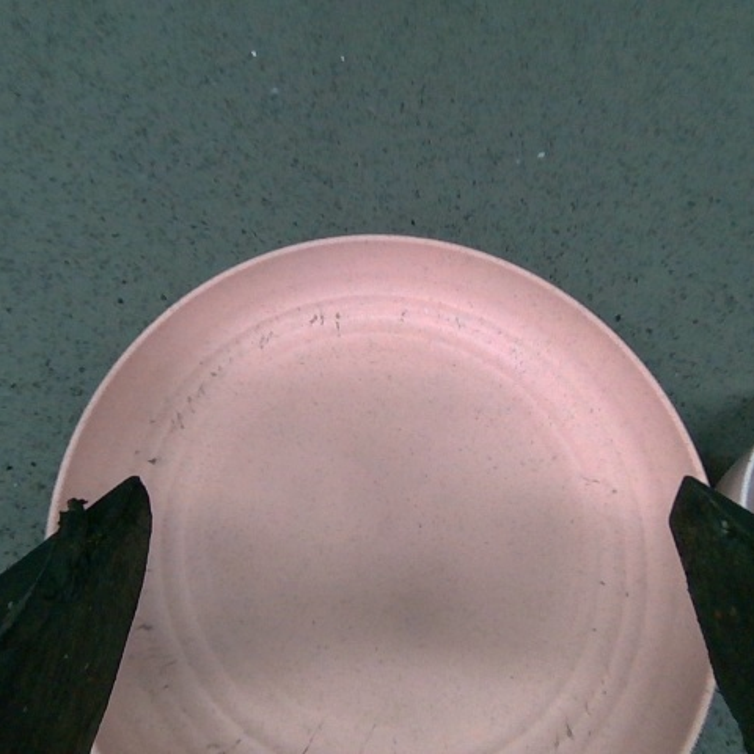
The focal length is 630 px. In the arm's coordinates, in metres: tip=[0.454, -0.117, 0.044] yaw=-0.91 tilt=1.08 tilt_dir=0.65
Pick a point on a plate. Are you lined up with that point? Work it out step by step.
Plate: pixel (409, 464)
Where the gripper would land, going straight down: (357, 644)
Offset right in the image ≈ 0.018 m
Offset up in the image ≈ 0.064 m
Image right, in the arm's axes = (cos(yaw), sin(yaw)) = (cos(-0.91), sin(-0.91)) = (0.614, -0.790)
Image up, in the arm's axes = (-sin(yaw), cos(yaw)) = (0.790, 0.614)
Move = offset right × image right + offset up × image up = 0.018 × (0.614, -0.790) + 0.064 × (0.790, 0.614) = (0.062, 0.025) m
Goal = tip + move = (0.454, -0.117) + (0.062, 0.025) = (0.516, -0.092) m
Distance to move = √(0.062² + 0.025²) = 0.067 m
Lined up (within 0.02 m)? 0.067 ≥ 0.02, so no
